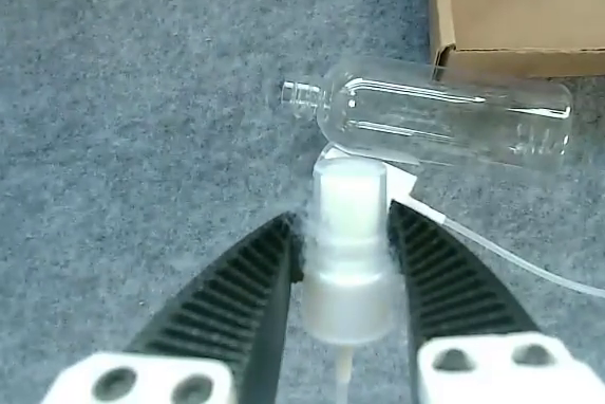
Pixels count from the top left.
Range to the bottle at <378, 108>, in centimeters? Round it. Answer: About 22 centimeters
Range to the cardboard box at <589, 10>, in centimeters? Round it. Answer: About 21 centimeters
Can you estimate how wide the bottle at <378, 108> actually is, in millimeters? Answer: About 44 millimeters
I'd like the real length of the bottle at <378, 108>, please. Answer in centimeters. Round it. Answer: About 13 centimeters
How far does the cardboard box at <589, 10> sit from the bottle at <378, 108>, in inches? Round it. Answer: About 4 inches
